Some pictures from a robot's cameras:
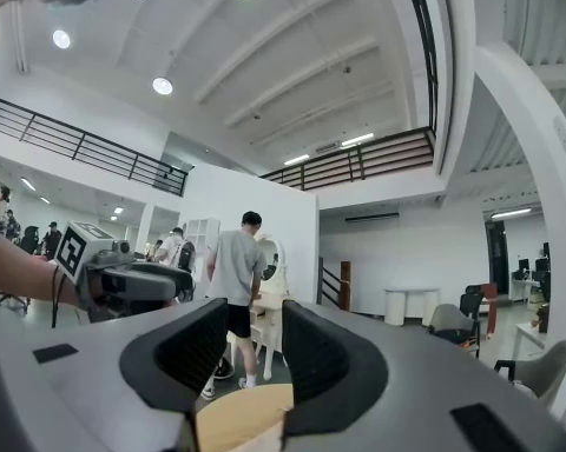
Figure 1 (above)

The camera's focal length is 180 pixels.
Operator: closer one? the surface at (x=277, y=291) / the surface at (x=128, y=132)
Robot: Closer: the surface at (x=277, y=291)
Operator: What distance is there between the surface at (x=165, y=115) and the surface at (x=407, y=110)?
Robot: That's roughly 6.93m.
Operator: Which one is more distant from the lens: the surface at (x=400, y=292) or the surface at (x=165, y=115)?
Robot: The surface at (x=165, y=115), I'd say.
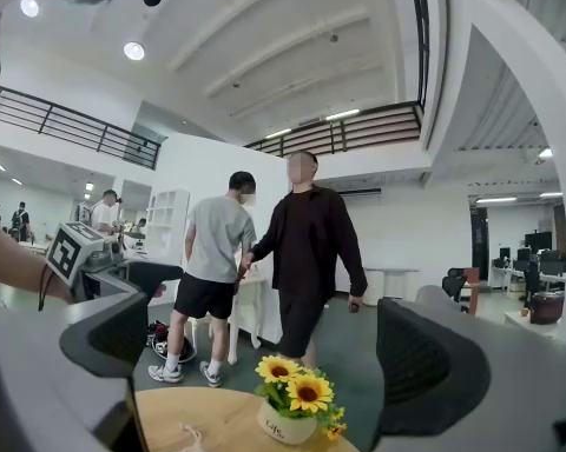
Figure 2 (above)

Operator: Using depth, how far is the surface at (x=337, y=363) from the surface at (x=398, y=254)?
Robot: Looks like 2.76m.
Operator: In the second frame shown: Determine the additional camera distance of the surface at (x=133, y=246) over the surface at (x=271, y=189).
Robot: Estimated 1.02m.
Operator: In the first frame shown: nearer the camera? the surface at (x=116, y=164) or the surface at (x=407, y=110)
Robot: It looks like the surface at (x=116, y=164) is nearer.
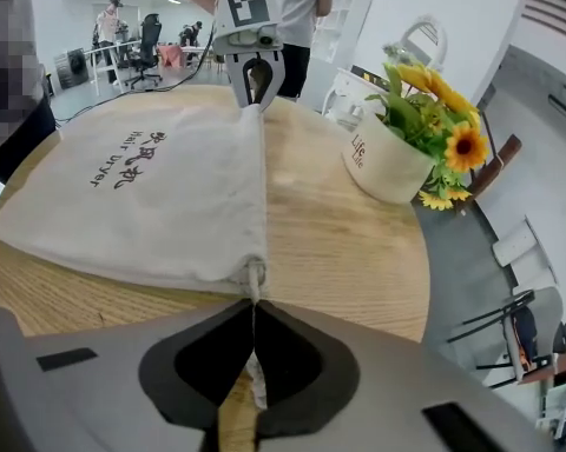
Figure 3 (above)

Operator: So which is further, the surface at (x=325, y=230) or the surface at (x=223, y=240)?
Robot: Probably the surface at (x=325, y=230).
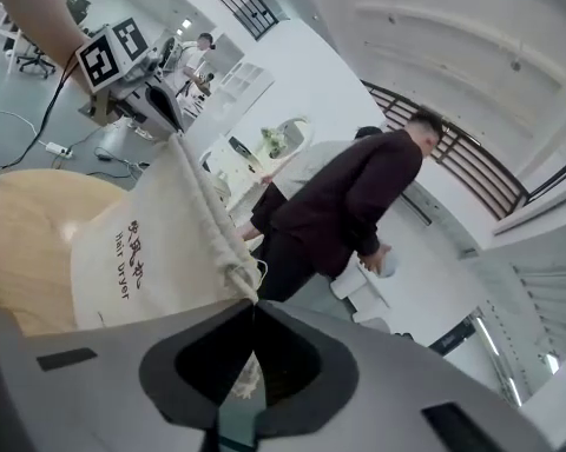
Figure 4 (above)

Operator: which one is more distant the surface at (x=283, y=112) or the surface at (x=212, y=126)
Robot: The surface at (x=212, y=126) is the farther one.
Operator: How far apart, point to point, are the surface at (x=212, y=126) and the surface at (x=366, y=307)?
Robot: Roughly 4.33m in a straight line.
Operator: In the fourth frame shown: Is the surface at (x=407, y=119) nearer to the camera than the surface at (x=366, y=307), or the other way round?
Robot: The surface at (x=407, y=119) is the nearer one.
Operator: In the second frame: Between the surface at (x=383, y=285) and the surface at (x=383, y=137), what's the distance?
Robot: Looks like 2.76m.
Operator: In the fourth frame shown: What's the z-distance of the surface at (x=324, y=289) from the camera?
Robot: About 3.35m.
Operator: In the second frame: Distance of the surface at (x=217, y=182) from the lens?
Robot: It's about 2.41m away.
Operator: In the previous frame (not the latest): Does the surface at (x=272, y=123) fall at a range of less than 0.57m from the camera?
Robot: Yes.
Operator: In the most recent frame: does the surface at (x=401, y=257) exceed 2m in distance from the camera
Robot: Yes.
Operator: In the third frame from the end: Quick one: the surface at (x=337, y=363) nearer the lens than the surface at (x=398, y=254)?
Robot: Yes.
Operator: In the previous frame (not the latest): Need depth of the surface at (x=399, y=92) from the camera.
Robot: It's roughly 0.17m from the lens.
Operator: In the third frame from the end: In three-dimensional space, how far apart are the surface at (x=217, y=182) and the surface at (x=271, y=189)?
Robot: Straight line: 0.97m.
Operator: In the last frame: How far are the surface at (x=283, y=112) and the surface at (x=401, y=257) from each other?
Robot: Straight line: 3.47m.
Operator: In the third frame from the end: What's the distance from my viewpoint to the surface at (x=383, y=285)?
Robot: Roughly 3.31m.
